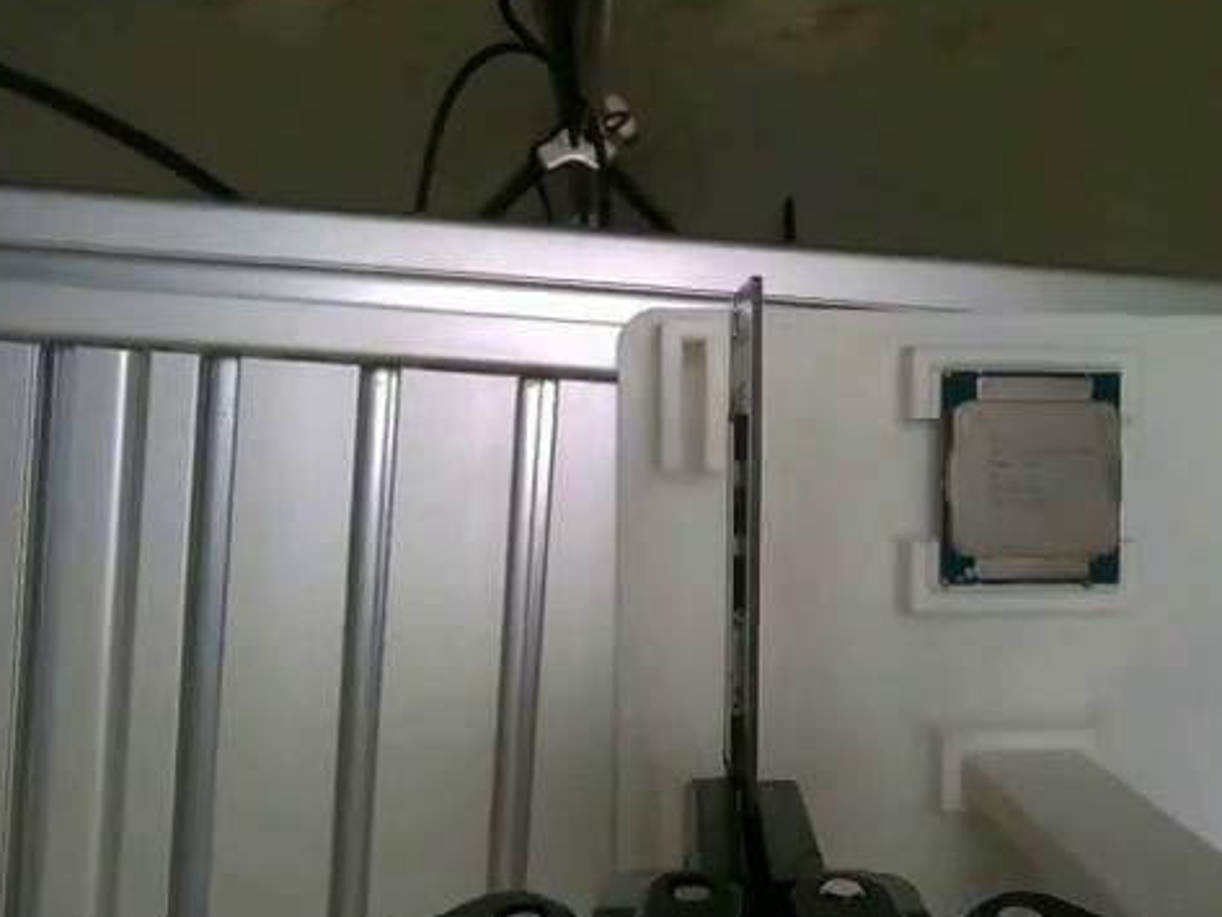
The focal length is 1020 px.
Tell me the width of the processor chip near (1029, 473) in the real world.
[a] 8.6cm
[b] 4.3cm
b
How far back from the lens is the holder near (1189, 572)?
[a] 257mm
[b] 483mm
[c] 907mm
a
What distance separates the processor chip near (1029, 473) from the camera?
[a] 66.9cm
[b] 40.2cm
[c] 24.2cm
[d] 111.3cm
c
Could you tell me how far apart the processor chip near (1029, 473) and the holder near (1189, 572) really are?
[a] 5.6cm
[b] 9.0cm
a
